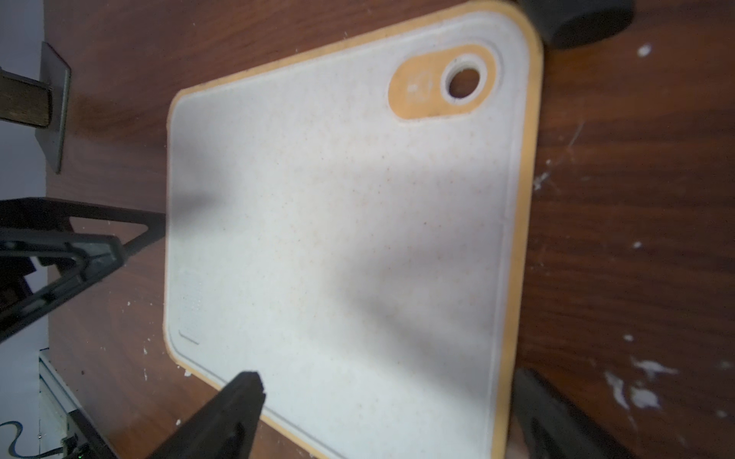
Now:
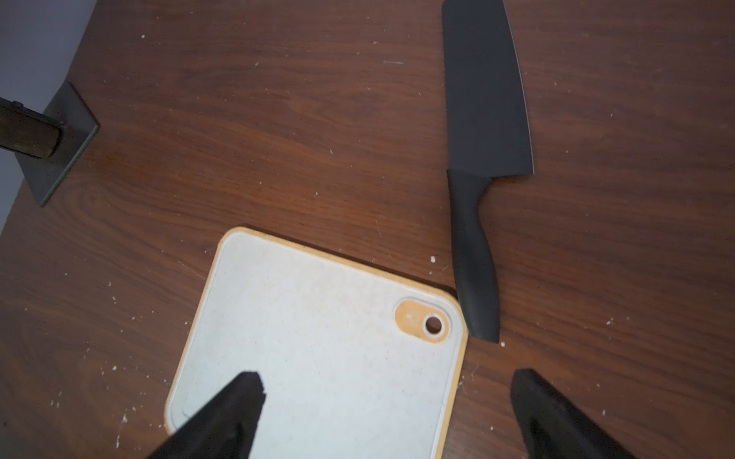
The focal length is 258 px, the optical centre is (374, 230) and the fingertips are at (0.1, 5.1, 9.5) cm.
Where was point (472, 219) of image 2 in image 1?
out of view
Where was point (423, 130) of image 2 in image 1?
out of view
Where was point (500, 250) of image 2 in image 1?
out of view
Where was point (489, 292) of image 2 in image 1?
out of view
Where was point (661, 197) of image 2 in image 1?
out of view
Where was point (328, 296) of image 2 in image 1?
[290, 125]
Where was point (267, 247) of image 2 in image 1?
[211, 99]
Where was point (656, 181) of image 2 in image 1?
out of view
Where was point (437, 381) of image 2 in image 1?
[488, 181]
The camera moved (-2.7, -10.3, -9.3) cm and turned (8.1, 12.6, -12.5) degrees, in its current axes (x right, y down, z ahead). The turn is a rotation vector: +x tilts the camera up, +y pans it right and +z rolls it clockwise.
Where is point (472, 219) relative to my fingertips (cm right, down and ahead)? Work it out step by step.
Same point in image 1: out of view, so can't triangulate
Depth by eye ≈ 20.4 cm
Right of the camera = (x − centre x) × depth / focal length = (472 − 374) × 20.4 / 258 = 7.7 cm
Down from the camera = (y − centre y) × depth / focal length = (219 − 230) × 20.4 / 258 = -0.9 cm
From the fingertips = (right, down, depth) − fingertips = (7.7, -0.9, 20.4) − (0.1, 5.1, 9.5) = (7.6, -6.0, 10.9) cm
Is that point where the fingertips would close? no
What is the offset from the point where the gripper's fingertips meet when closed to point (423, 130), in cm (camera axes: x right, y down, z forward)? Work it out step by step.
Same point in image 1: out of view, so can't triangulate
Depth by eye ≈ 24.3 cm
Right of the camera ≈ 4.6 cm
Down from the camera ≈ -8.7 cm
From the fingertips = (right, down, depth) − fingertips = (4.6, -8.7, 24.3) − (0.1, 5.1, 9.5) = (4.5, -13.8, 14.8) cm
Is that point where the fingertips would close? no
